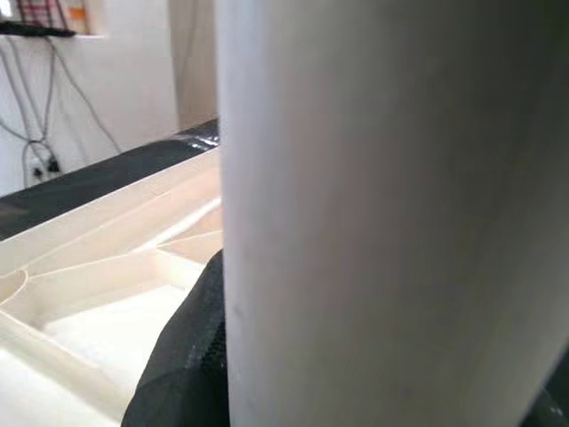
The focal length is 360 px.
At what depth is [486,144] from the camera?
0.04 meters

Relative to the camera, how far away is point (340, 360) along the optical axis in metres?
0.06

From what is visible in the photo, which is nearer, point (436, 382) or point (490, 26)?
point (490, 26)

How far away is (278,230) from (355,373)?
2.8 cm

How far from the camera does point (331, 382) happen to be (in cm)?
6.2

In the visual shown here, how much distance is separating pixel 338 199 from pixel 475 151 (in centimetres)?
1.8

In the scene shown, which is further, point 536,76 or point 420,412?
point 420,412

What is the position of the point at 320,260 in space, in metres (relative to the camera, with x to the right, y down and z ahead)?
(0.005, 0.007, 0.053)

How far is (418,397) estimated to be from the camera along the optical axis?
0.06 metres

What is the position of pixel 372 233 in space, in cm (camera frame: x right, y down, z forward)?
(1.2, 0.3, 4.9)

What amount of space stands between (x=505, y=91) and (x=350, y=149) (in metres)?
0.02

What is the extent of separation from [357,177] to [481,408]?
0.166ft

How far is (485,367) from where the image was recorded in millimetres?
60

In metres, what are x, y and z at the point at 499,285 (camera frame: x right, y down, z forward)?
(0.031, 0.011, 0.053)

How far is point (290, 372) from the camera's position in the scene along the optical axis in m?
0.06

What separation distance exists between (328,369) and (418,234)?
0.03 meters

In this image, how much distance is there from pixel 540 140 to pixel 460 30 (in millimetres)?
17

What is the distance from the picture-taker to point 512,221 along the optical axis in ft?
0.16

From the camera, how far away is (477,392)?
63mm

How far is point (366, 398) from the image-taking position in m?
0.06
